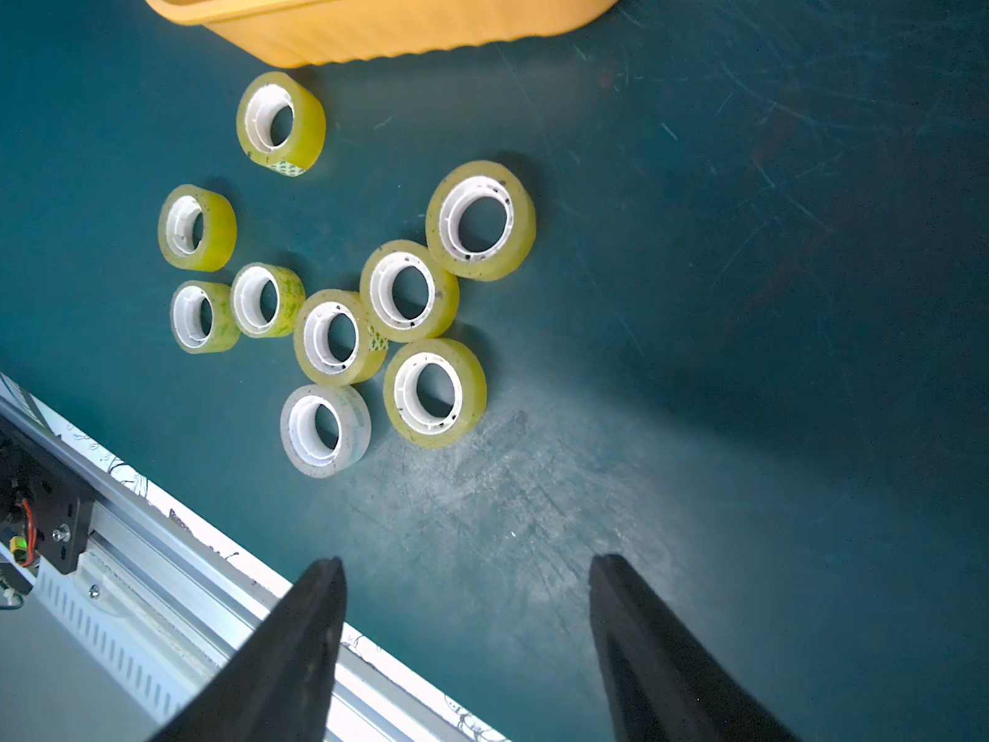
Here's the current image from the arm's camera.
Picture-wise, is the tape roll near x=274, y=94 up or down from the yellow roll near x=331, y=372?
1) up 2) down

1

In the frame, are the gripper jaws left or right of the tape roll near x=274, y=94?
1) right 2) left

1

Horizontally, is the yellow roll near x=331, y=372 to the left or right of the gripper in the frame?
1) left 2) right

1

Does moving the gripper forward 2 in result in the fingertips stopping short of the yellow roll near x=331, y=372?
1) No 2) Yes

2

